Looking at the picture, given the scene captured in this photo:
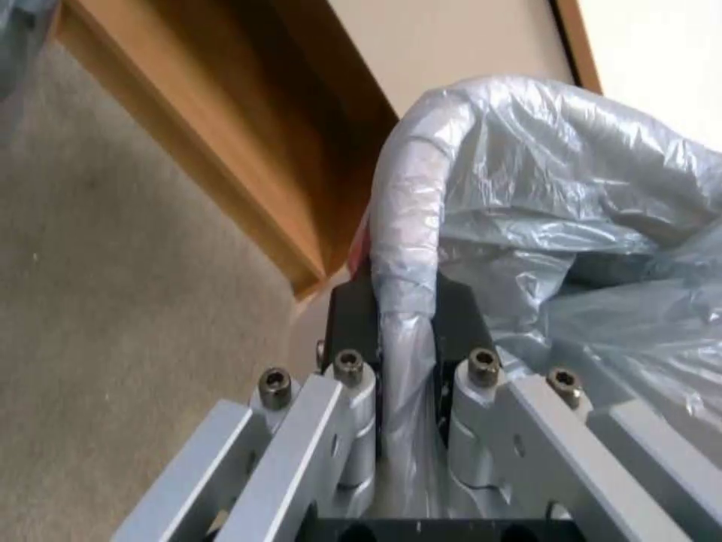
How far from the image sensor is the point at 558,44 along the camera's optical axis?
0.309 m

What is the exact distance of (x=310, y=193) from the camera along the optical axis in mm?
575

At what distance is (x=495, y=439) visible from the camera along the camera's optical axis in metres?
0.086

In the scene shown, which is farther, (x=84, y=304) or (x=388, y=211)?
(x=84, y=304)

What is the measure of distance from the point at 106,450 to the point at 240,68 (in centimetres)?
39.2

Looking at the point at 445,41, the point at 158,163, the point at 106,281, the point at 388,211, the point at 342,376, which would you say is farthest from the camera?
the point at 158,163

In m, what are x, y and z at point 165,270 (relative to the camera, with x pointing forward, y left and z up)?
(0.429, 0.229, 0.001)

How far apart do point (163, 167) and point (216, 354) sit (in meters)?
0.189

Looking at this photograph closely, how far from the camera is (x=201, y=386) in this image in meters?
0.427

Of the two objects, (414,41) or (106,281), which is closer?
(414,41)

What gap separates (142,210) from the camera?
16.78 inches

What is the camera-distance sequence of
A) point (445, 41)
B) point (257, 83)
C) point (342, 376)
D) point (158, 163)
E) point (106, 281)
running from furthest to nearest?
point (257, 83) → point (158, 163) → point (106, 281) → point (445, 41) → point (342, 376)

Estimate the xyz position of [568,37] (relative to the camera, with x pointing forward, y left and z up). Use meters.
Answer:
(0.304, -0.173, 0.147)

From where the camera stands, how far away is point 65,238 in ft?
1.174

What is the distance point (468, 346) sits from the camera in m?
0.099

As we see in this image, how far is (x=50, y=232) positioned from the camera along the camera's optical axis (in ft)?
1.148

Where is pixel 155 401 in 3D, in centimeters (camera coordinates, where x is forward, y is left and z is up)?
(38.4, 21.6, -10.2)

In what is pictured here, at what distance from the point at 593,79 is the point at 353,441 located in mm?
340

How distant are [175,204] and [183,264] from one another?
60 mm

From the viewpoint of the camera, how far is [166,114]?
432 mm

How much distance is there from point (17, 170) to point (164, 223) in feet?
0.440

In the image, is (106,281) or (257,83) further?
(257,83)

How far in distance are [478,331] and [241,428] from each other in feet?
0.212
